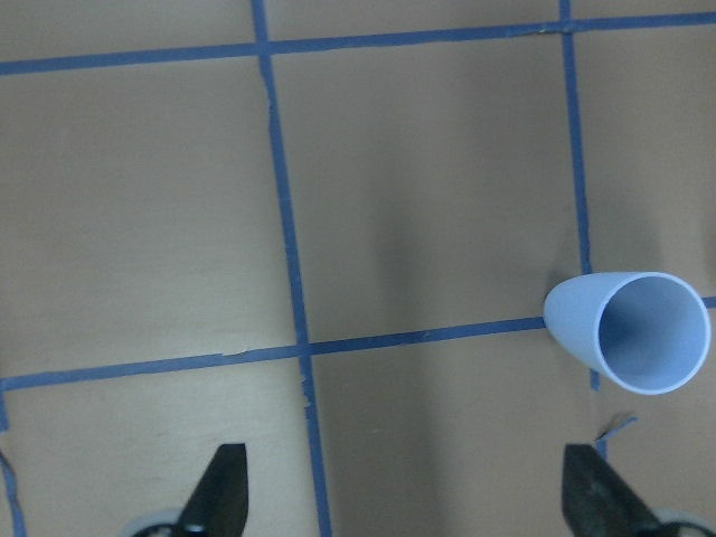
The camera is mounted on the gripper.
| depth difference (the point at [354, 233] farther than the point at [690, 351]) | 68 mm. |
| lens-to-point at [49, 93] distance | 391 mm. |
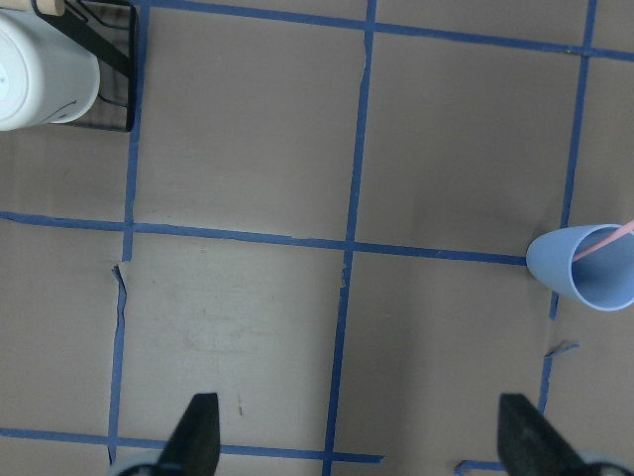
| depth difference (the point at [315, 322] farther than the point at [527, 456]) | 389 mm. |
| lens-to-point at [10, 121] distance | 345 mm. |
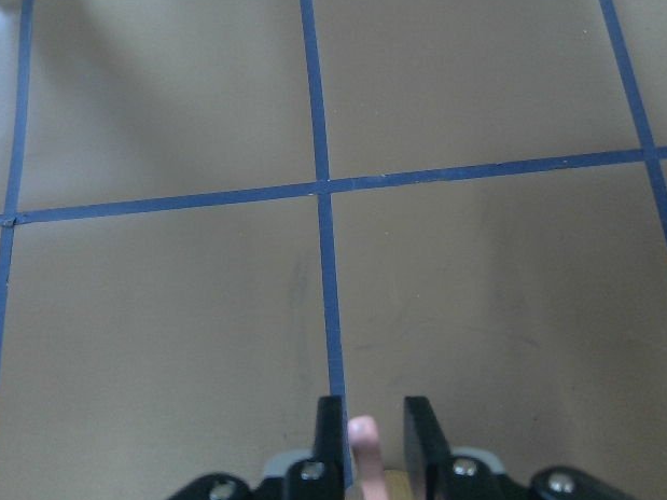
| depth difference (the point at [135, 60] farther than the point at [661, 316]) | 84 mm. |
| lens-to-point at [80, 164] distance | 392 mm. |
